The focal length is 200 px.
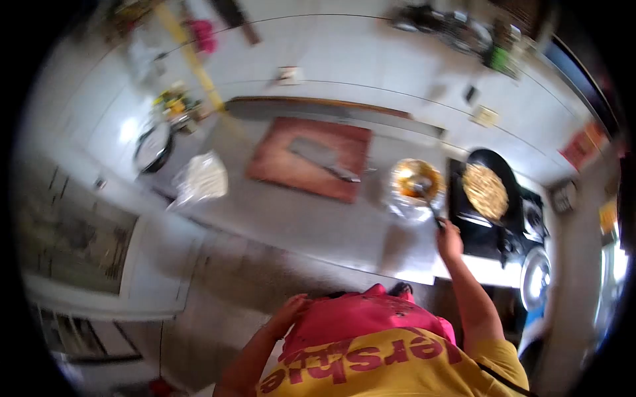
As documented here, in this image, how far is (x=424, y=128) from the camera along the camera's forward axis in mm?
712

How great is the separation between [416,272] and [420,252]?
7.1 cm

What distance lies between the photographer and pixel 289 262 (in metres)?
1.27

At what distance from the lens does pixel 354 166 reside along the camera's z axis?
0.68m

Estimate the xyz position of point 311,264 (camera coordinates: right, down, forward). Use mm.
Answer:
(-77, 389, 1246)

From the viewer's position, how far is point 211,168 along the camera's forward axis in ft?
2.50

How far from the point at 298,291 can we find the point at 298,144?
100.1 cm

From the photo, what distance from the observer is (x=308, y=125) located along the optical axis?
0.80m

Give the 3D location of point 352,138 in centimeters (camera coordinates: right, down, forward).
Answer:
(11.0, -24.9, 74.5)

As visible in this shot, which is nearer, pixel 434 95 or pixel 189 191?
pixel 434 95

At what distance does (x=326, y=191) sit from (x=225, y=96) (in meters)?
0.71

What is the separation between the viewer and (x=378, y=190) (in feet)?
2.17

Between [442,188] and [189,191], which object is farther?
[189,191]

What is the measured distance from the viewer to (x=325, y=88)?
0.70 meters

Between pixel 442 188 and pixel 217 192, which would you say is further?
pixel 217 192

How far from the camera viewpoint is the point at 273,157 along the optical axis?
0.77 meters

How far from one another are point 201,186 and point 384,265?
0.77m

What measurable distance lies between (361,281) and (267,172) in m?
0.89

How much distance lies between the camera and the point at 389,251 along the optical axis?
63.2 cm

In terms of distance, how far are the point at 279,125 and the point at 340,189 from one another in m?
0.41

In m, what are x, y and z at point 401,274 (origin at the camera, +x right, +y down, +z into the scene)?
(0.256, 0.234, 0.608)
